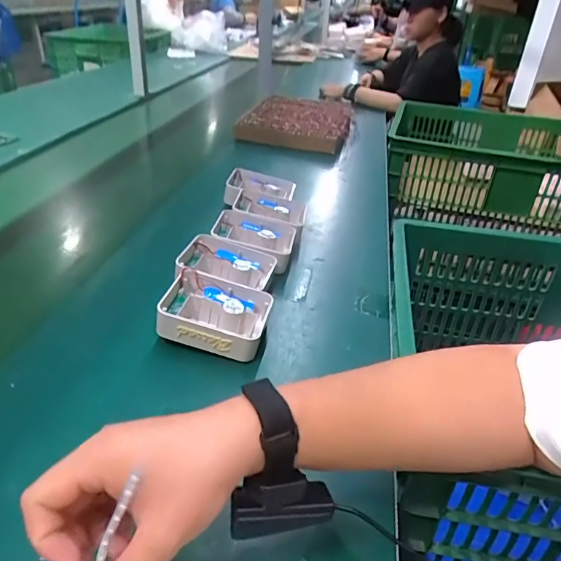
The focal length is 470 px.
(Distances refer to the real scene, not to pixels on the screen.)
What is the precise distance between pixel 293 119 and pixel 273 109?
0.116m

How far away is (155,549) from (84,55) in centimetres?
255.0

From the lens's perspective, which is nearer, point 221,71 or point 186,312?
point 186,312

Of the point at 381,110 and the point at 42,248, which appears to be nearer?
the point at 42,248

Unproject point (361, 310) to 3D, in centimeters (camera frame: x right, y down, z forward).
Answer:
(11.7, 4.3, 67.2)

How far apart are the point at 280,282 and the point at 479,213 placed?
28.17 inches

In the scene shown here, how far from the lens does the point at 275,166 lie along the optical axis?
49.32 inches

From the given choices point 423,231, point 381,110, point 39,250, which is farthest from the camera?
point 381,110

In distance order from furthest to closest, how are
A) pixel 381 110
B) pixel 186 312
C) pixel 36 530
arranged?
pixel 381 110
pixel 186 312
pixel 36 530

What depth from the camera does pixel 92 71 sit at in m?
2.313

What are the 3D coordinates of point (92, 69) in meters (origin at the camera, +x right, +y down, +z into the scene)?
(-0.935, -1.047, 2.312)

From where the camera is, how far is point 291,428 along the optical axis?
31.1cm

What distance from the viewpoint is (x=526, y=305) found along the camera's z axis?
79.6 centimetres

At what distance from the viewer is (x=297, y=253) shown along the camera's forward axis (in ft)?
2.619

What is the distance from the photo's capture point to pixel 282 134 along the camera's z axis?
1.234 metres

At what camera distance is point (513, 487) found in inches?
15.77

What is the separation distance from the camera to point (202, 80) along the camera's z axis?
2.556 meters

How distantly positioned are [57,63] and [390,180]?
76.15 inches

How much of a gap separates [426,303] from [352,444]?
20.93 inches

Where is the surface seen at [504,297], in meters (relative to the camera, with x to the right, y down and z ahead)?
(0.383, 0.029, 0.796)

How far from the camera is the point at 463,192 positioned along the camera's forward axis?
1.178 meters

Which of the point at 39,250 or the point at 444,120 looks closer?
the point at 39,250

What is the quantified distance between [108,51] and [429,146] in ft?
6.260
